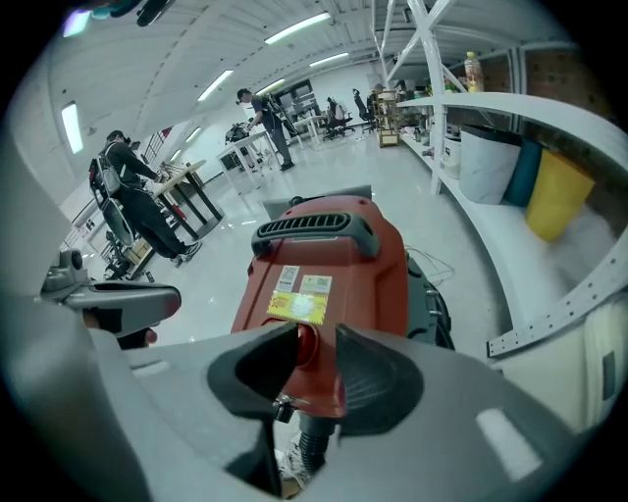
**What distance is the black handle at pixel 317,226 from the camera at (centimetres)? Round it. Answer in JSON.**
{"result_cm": 13}

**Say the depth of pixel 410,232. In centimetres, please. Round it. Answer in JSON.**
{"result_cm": 66}

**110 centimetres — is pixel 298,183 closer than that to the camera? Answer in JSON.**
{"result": false}

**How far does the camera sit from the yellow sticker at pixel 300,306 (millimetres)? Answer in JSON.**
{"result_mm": 131}

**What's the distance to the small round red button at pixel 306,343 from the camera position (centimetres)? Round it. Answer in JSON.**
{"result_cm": 11}

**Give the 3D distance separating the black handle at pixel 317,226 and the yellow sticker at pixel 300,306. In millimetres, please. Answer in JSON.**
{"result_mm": 75}

